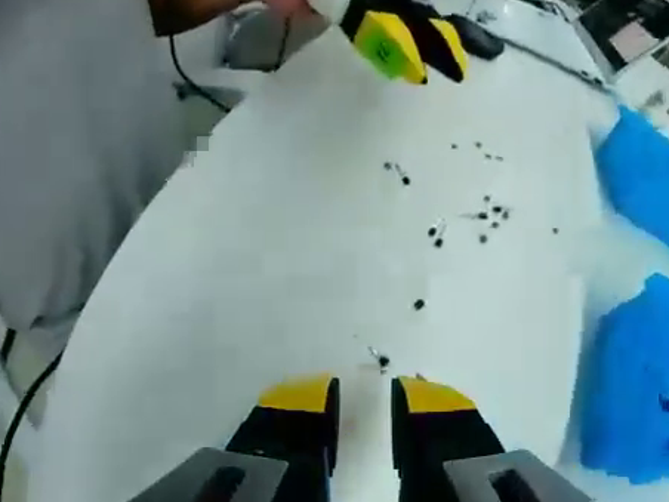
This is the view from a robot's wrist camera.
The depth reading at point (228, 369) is 14.8 centimeters.
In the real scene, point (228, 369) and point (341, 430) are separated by 6.4 centimeters, point to point.
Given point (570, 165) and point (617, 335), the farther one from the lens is point (570, 165).
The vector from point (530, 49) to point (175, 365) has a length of 54.3 centimeters.
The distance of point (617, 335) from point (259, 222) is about 23.7 centimeters.
